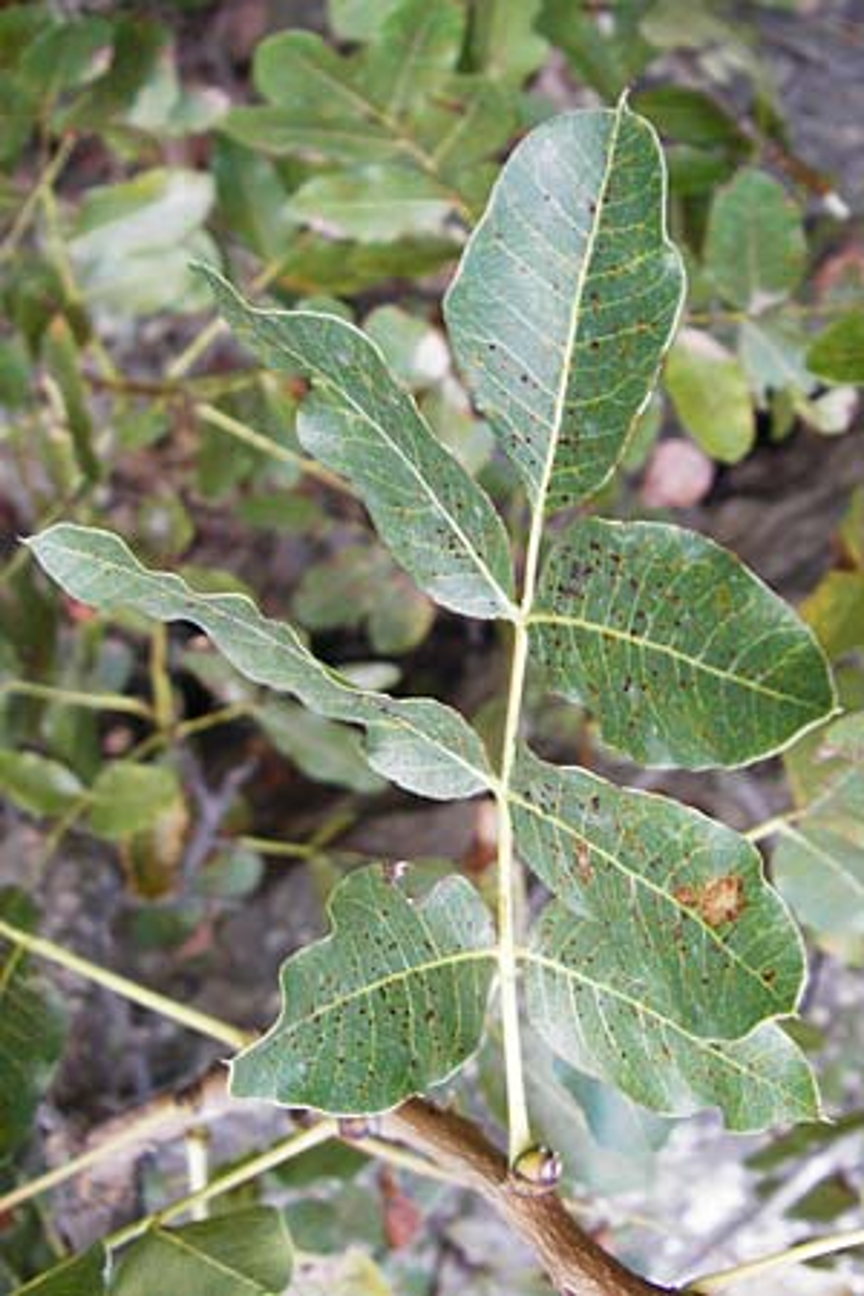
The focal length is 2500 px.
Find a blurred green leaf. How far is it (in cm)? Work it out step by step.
Position in the image: (372, 203)
Edge pixels: (292, 203), (450, 203)
Size in pixels = 450 - 292 = 158 px
Real size ≈ 3.0 cm
Distance = focal length · real size / size in pixels = 2500 · 3.0 / 158 = 47.5 cm
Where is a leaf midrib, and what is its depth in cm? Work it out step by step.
Position in the image: (393, 442)
Edge pixels: (257, 306), (514, 614)
Size in pixels = √((514 - 257)² + (614 - 306)²) = 401 px
Real size ≈ 5.0 cm
Distance = focal length · real size / size in pixels = 2500 · 5.0 / 401 = 31.2 cm
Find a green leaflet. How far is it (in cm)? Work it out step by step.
Position in the image: (272, 663)
Edge pixels: (36, 537), (485, 779)
Size in pixels = √((485 - 36)² + (779 - 537)²) = 510 px
Real size ≈ 6.2 cm
Distance = focal length · real size / size in pixels = 2500 · 6.2 / 510 = 30.4 cm
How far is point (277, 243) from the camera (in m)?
0.543
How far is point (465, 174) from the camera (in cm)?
46.7
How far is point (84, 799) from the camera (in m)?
0.496
